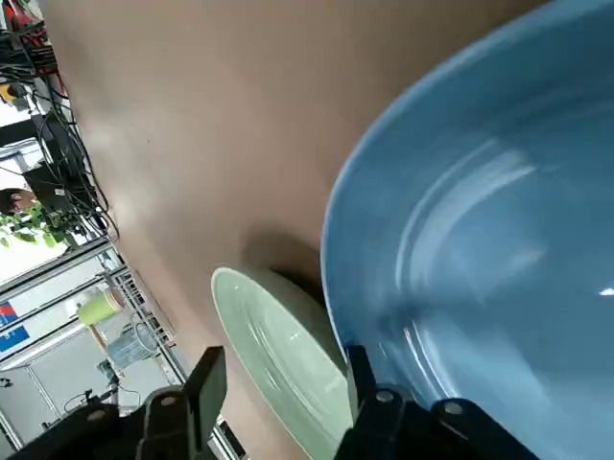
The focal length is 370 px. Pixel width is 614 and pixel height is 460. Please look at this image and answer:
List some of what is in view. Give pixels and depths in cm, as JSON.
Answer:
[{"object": "green plate", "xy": [279, 354], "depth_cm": 31.7}, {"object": "blue plate", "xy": [499, 249], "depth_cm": 10.8}]

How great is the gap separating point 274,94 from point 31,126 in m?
1.00

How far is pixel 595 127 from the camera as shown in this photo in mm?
77

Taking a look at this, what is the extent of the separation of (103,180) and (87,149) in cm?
6.6

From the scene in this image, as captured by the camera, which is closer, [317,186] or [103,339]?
[317,186]

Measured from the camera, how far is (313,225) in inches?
7.21

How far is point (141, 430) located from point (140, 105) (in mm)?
283

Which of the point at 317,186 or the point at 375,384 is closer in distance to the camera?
the point at 375,384

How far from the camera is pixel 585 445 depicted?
4.68 inches

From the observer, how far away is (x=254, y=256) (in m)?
0.27

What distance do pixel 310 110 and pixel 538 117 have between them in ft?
0.27

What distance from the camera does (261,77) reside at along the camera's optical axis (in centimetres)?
15.8

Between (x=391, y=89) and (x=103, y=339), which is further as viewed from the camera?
(x=103, y=339)

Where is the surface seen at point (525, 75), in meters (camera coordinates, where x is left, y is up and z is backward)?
(-0.044, 0.032, -0.074)

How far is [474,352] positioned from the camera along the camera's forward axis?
0.13m

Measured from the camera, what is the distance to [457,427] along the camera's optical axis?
93 mm

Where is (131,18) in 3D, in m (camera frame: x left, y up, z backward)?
(0.113, 0.137, -0.237)

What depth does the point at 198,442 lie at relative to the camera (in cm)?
11.0
